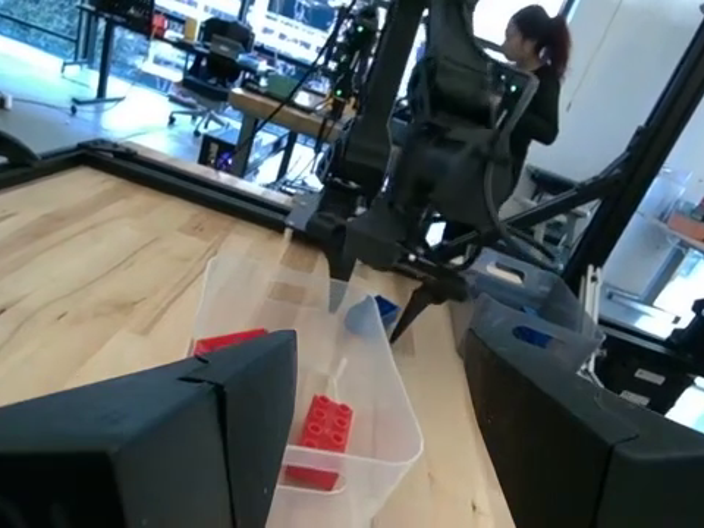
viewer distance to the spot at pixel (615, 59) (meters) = 3.70
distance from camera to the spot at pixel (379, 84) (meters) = 0.60
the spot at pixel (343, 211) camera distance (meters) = 0.67
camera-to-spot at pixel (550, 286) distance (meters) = 0.67
